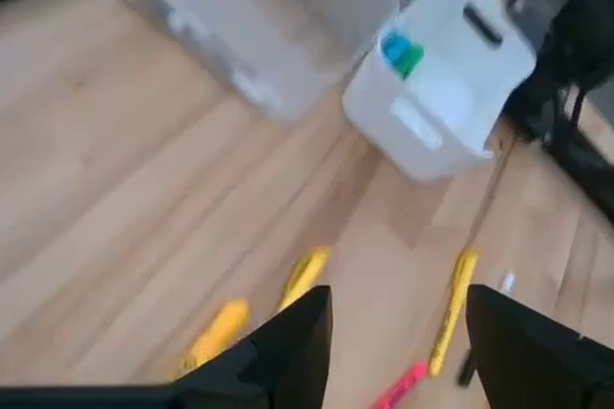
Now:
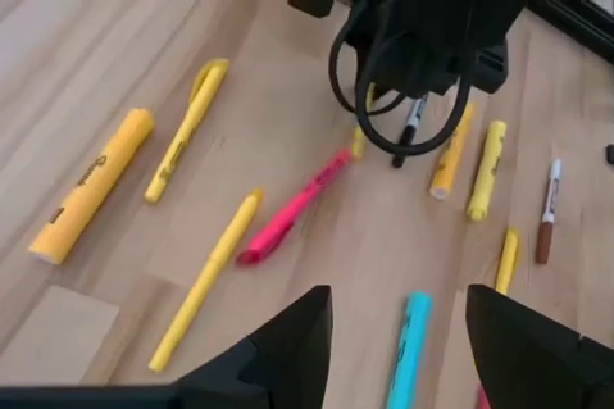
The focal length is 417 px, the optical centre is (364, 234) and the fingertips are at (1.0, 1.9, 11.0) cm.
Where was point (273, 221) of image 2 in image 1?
out of view
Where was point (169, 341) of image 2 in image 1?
out of view
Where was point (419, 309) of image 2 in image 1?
out of view
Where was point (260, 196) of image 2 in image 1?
out of view
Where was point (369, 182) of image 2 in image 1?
[436, 401]
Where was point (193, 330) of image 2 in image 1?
out of view
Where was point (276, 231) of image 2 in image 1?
out of view
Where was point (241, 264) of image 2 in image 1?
out of view
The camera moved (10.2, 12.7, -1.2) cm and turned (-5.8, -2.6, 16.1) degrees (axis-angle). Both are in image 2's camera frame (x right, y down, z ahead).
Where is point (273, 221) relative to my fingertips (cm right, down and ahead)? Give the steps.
In image 1: out of view, so can't triangulate
Depth by eye ≈ 30.9 cm
Right of the camera = (x − centre x) × depth ÷ focal length = (273 − 364) × 30.9 ÷ 417 = -6.7 cm
Down from the camera = (y − centre y) × depth ÷ focal length = (221 − 234) × 30.9 ÷ 417 = -1.0 cm
From the fingertips = (right, down, depth) − fingertips = (-6.7, -1.0, 30.9) − (1.0, 1.9, 11.0) = (-7.7, -2.9, 19.9) cm
Between the fingers? no
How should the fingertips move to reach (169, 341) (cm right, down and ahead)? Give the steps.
In image 1: out of view, so can't triangulate
Depth by eye ≈ 25.7 cm
Right of the camera = (x − centre x) × depth ÷ focal length = (169 − 364) × 25.7 ÷ 417 = -12.0 cm
Down from the camera = (y − centre y) × depth ÷ focal length = (341 − 234) × 25.7 ÷ 417 = 6.6 cm
From the fingertips = (right, down, depth) − fingertips = (-12.0, 6.6, 25.7) − (1.0, 1.9, 11.0) = (-13.0, 4.7, 14.7) cm
Between the fingers? no
